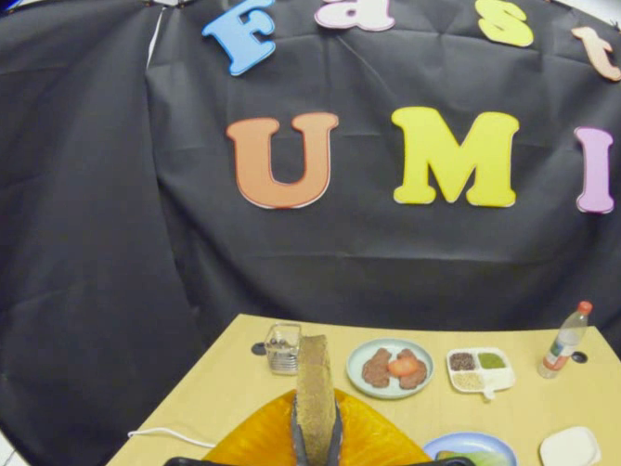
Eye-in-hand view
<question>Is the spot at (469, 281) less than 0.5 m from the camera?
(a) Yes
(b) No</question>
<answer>b</answer>
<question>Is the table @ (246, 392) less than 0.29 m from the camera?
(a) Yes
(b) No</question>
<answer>b</answer>
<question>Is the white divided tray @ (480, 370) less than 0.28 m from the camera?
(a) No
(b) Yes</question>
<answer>a</answer>
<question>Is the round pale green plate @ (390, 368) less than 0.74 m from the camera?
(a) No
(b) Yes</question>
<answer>b</answer>
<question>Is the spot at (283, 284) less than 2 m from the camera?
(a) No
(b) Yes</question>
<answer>b</answer>
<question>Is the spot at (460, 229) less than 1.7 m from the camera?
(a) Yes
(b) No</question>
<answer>a</answer>
